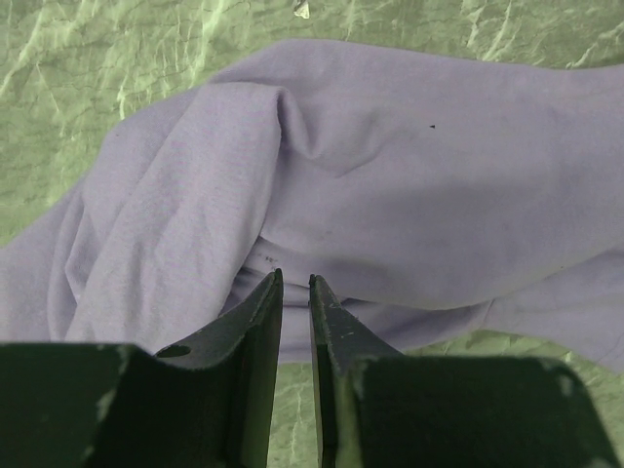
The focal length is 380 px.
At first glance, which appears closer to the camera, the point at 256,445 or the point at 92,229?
the point at 256,445

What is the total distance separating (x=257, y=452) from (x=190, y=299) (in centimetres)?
10.0

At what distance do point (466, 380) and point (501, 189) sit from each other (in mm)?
189

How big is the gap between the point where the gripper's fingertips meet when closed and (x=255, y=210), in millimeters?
48

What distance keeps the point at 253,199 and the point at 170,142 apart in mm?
47

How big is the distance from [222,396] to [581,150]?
21.7 cm

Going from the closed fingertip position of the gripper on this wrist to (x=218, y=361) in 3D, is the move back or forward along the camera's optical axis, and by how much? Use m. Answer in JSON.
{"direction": "back", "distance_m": 0.085}

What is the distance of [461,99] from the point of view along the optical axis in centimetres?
20.9

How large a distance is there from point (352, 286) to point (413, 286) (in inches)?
1.27

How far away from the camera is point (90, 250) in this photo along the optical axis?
193mm

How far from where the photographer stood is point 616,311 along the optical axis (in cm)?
21.6

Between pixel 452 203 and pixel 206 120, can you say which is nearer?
pixel 206 120

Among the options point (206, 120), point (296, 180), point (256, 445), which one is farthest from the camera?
point (296, 180)

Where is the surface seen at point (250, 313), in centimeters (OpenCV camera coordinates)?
(-1.6, 2.1, 10.2)

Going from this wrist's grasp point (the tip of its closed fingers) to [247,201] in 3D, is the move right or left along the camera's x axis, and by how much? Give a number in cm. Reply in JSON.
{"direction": "left", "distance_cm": 2.3}

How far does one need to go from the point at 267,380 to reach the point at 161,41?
0.636ft

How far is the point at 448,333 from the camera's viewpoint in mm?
213

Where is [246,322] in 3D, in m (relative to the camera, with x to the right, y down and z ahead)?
(-0.016, 0.021, 0.095)

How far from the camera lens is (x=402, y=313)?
0.701 ft

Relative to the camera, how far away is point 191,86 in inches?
8.30

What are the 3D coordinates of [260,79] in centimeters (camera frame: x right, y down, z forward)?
(-2.6, -8.2, 19.9)

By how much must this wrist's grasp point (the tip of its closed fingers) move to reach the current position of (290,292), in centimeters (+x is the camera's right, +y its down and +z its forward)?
(-0.5, 1.2, 5.8)

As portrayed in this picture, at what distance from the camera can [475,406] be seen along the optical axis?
31mm

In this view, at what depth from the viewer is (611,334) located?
0.720 feet

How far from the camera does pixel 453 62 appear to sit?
211mm

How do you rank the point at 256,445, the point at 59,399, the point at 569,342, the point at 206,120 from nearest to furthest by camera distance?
the point at 59,399
the point at 256,445
the point at 206,120
the point at 569,342
